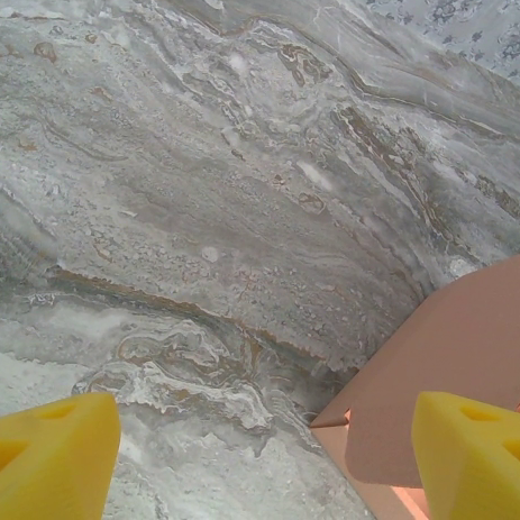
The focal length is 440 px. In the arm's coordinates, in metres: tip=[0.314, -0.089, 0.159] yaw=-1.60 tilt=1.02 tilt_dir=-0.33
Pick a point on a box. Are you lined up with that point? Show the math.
Box: pixel (501, 340)
Spot straight below the gripper: (134, 457)
Gap right in the picture ≈ 0.138 m
Gap up in the picture ≈ 0.046 m
Picture right, in the arm's axes = (cos(yaw), sin(yaw)) = (cos(-1.60), sin(-1.60)) = (-0.029, -1.000)
Picture up, in the arm's axes = (-sin(yaw), cos(yaw)) = (1.000, -0.029)
Move = gap right · picture right + gap up · picture up = 0.138 · (-0.029, -1.000) + 0.046 · (1.000, -0.029) = (0.042, -0.139) m
New position = tip + move = (0.314, -0.089) + (0.042, -0.139) = (0.356, -0.228) m
Distance to move = √(0.042² + (-0.139)²) = 0.145 m
Lined up (within 0.02 m)? 0.145 ≥ 0.02, so no
